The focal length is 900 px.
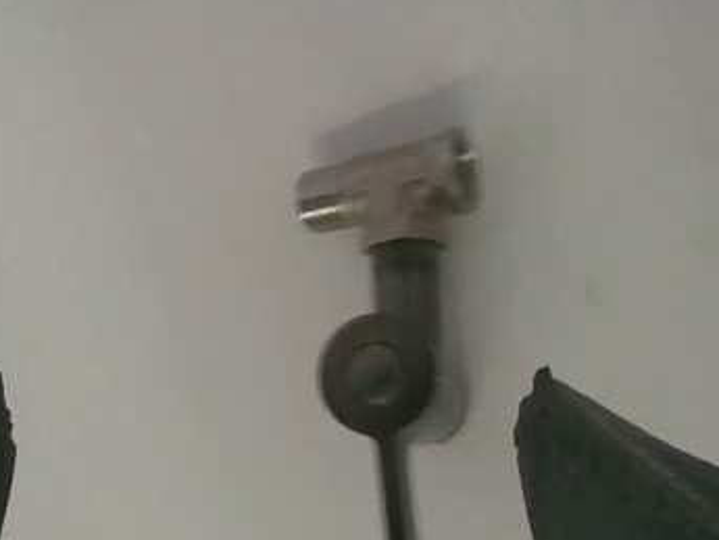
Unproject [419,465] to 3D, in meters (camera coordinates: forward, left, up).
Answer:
(0.284, -0.018, -0.062)

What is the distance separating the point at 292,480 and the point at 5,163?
16.8 centimetres

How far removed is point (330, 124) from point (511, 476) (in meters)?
0.124

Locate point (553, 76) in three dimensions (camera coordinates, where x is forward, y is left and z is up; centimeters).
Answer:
(27.0, -5.6, 5.7)

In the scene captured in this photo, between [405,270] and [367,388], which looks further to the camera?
[405,270]

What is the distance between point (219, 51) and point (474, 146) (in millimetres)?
96

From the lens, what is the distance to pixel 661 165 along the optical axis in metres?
0.260

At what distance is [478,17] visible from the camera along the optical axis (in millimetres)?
278

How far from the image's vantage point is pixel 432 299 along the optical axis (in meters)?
0.270

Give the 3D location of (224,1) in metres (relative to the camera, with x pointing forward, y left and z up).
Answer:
(0.308, 0.047, 0.093)

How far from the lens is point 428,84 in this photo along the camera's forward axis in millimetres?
283

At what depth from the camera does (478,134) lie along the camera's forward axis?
27.8 cm

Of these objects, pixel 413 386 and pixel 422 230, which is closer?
pixel 413 386

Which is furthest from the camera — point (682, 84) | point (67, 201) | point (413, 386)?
point (67, 201)

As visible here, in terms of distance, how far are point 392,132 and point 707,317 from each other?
0.350ft

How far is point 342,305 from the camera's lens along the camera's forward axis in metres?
0.293

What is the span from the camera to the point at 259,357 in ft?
0.996

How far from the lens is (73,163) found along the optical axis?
331 millimetres

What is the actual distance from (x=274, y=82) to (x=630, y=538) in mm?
225

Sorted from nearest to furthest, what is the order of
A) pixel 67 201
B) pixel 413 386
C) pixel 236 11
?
pixel 413 386 < pixel 236 11 < pixel 67 201

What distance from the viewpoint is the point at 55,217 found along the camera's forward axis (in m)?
0.334

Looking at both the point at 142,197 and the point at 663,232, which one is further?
the point at 142,197

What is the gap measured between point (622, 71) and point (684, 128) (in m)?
0.024
